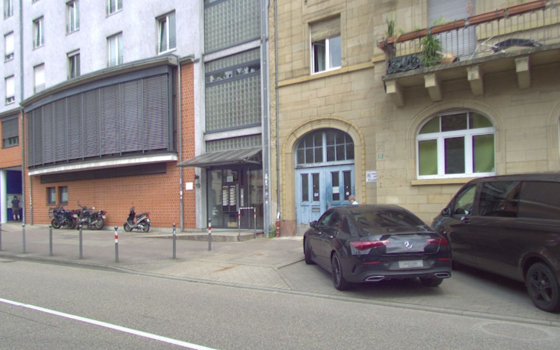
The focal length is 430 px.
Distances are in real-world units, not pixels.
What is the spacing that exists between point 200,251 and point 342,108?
6544 mm

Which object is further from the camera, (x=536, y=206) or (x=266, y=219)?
(x=266, y=219)

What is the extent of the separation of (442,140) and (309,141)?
568 cm

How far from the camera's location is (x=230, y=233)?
47.6 ft

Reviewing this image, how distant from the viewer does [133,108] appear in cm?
1893

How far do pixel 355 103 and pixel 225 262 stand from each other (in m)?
7.08

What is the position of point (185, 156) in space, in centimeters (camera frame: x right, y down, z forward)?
(-408, -79, 1835)

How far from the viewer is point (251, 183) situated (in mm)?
19088

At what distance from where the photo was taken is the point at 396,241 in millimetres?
6941

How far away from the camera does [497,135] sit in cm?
1212

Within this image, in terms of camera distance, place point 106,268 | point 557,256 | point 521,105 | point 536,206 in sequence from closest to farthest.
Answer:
1. point 557,256
2. point 536,206
3. point 106,268
4. point 521,105

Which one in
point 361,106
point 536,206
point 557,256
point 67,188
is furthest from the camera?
point 67,188

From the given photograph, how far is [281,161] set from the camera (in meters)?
15.9

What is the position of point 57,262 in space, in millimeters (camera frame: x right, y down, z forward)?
(-6162, 2343, 11308)

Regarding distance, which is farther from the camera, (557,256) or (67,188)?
(67,188)

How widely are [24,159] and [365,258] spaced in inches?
999

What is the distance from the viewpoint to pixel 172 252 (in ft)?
38.8

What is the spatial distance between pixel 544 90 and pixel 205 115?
38.2 ft

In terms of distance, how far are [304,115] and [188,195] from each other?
6160 mm

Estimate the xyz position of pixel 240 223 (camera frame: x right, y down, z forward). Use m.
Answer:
(-1.59, 1.87, 17.11)

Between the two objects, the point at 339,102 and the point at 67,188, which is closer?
the point at 339,102

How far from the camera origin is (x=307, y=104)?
15.4 meters

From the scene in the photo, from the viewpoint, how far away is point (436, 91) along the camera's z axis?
1261 centimetres
